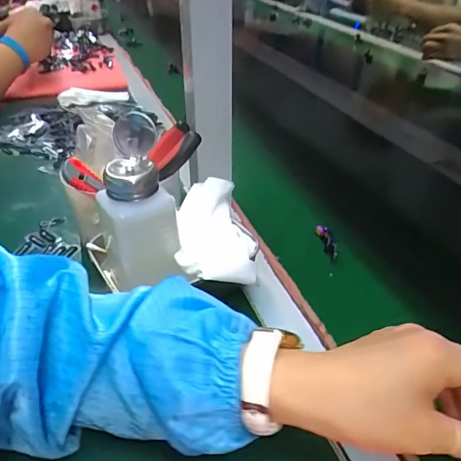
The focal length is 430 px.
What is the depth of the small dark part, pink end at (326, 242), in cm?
46.2
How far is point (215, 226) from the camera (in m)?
0.370
